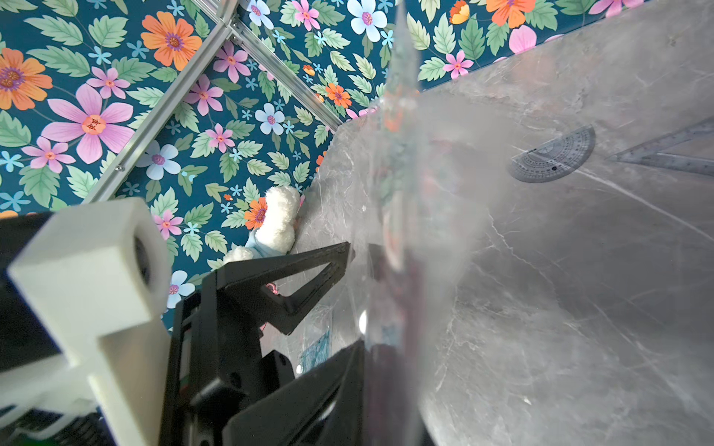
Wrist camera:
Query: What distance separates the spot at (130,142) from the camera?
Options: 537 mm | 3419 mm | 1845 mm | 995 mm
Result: 537 mm
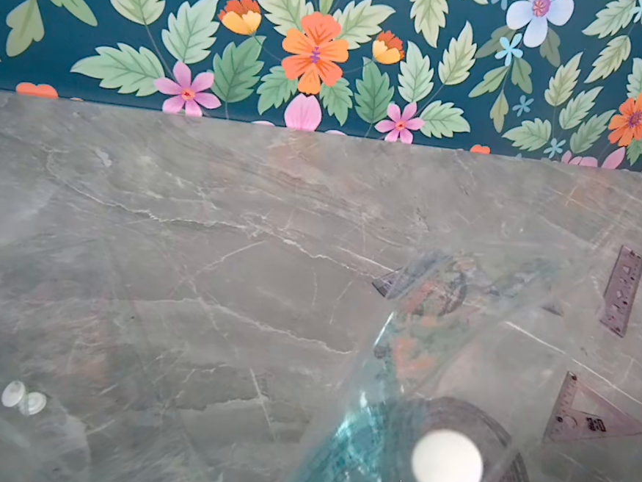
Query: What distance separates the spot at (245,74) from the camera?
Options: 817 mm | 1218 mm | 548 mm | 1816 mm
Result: 548 mm
